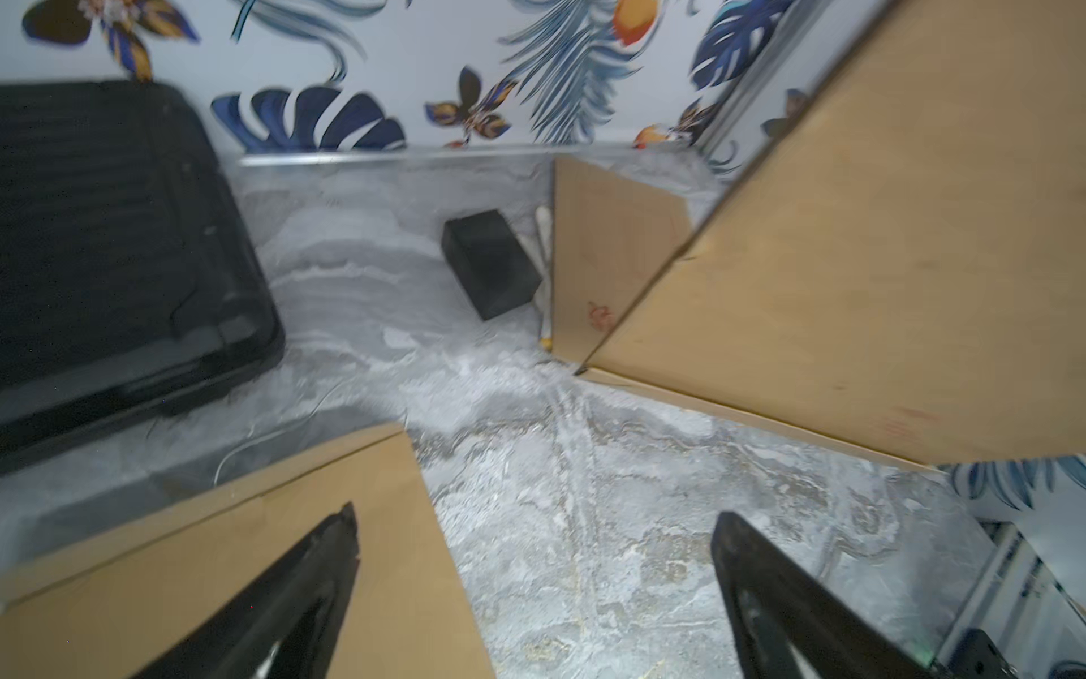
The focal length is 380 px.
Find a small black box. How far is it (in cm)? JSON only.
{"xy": [492, 260], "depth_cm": 42.2}
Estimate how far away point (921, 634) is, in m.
0.42
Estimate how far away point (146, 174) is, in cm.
30.1
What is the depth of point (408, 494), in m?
0.32
